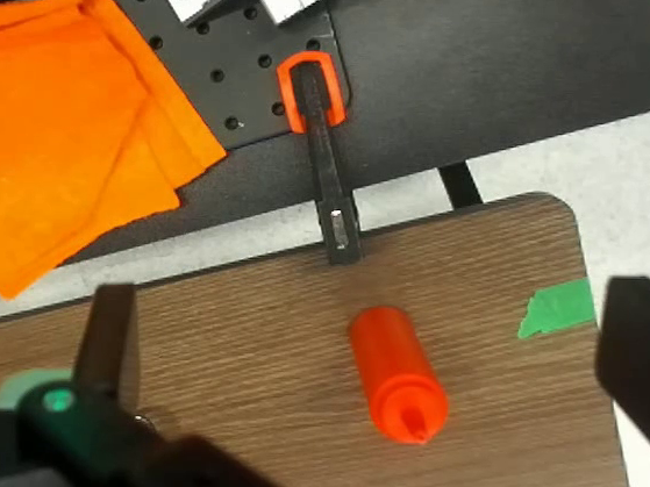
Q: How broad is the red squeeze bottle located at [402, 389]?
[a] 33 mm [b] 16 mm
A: [a]
